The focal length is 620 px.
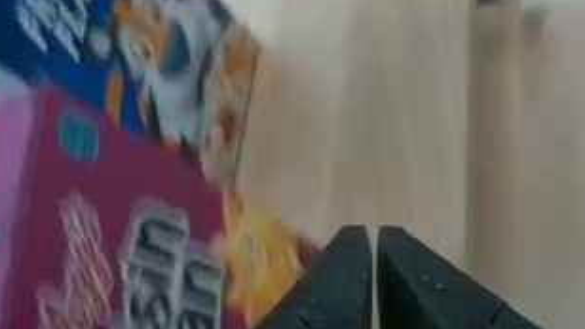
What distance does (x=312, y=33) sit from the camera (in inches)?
9.51

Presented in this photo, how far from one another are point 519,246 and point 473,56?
0.226 feet

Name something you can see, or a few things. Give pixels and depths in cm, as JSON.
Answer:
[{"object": "pink box", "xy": [65, 322], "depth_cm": 8.8}]

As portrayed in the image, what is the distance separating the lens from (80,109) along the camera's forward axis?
10.3 centimetres

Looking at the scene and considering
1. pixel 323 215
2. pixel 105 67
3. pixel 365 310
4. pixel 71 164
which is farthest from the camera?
pixel 323 215

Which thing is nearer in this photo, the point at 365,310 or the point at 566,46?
the point at 365,310

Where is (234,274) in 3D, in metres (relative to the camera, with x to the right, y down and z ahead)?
(-0.012, 0.023, 0.129)

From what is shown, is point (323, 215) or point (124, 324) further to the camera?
point (323, 215)

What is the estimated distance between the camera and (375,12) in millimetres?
230

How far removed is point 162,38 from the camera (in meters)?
0.20

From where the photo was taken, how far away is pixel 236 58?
0.23 meters

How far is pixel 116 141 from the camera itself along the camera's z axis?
0.357 feet

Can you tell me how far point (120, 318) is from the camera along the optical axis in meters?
0.10

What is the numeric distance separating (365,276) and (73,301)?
42 millimetres

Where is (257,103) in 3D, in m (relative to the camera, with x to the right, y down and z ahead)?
(-0.013, -0.024, 0.240)

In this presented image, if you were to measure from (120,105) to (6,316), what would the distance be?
0.361 feet

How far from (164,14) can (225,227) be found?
0.10m

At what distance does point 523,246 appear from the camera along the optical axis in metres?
0.21
